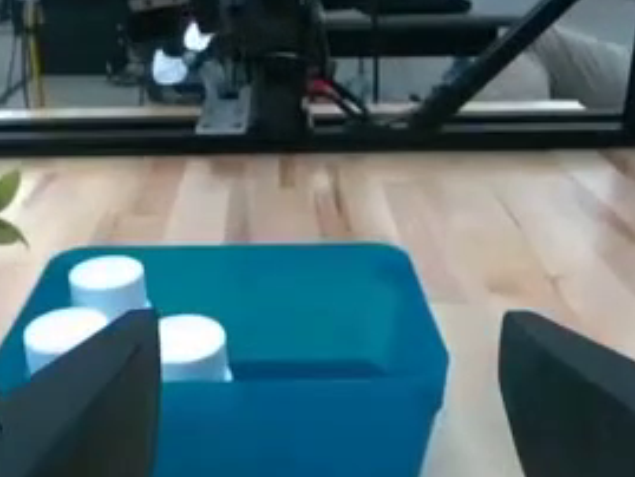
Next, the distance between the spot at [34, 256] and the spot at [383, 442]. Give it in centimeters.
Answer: 35.0cm
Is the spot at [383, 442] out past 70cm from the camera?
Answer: No
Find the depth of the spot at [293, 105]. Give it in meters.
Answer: 0.766m
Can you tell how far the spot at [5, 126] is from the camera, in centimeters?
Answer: 81.9cm
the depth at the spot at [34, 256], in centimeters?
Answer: 56.2cm
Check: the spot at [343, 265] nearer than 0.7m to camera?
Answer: Yes
